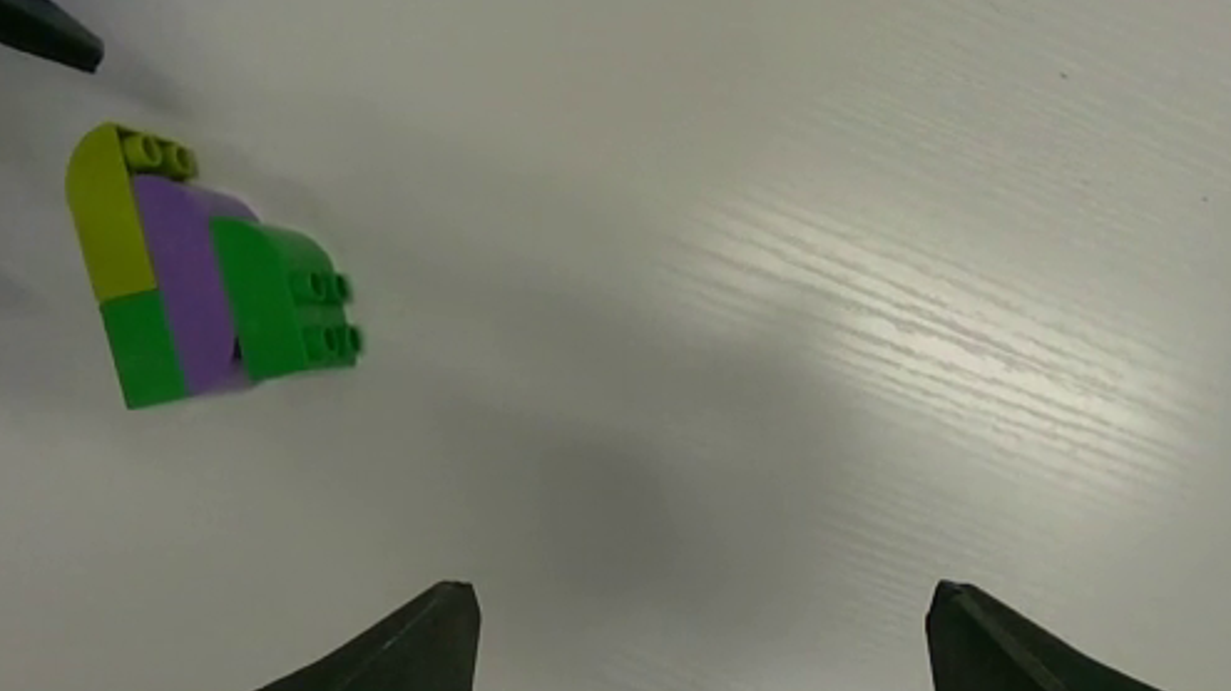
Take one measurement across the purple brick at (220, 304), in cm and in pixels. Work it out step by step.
Physical size: about 5.6 cm
Endpoints: (188, 184), (240, 375)
Apparent size = sqrt((240 - 188)^2 + (375 - 184)^2) = 198 px
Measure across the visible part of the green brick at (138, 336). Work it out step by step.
Physical size: about 3.1 cm
Endpoints: (128, 297), (158, 405)
Apparent size = sqrt((158 - 128)^2 + (405 - 297)^2) = 112 px
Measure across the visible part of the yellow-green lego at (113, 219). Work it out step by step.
Physical size: about 4.6 cm
Endpoints: (91, 282), (144, 133)
Apparent size = sqrt((144 - 91)^2 + (282 - 133)^2) = 158 px
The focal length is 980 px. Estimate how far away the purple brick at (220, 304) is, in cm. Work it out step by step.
Depth = focal length * physical size / apparent size = 980 * 5.6 / 198 = 27.7 cm
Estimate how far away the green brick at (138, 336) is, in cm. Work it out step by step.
Depth = focal length * physical size / apparent size = 980 * 3.1 / 112 = 27.1 cm
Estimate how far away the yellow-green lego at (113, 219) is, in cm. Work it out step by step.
Depth = focal length * physical size / apparent size = 980 * 4.6 / 158 = 28.5 cm
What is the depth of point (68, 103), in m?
0.30
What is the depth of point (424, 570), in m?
0.31
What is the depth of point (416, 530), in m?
0.31
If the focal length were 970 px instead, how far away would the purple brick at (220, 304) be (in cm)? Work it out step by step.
Depth = focal length * physical size / apparent size = 970 * 5.6 / 198 = 27.4 cm
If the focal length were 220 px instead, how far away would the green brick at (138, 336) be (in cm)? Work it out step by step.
Depth = focal length * physical size / apparent size = 220 * 3.1 / 112 = 6.1 cm
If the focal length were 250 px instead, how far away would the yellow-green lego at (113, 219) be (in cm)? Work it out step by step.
Depth = focal length * physical size / apparent size = 250 * 4.6 / 158 = 7.3 cm
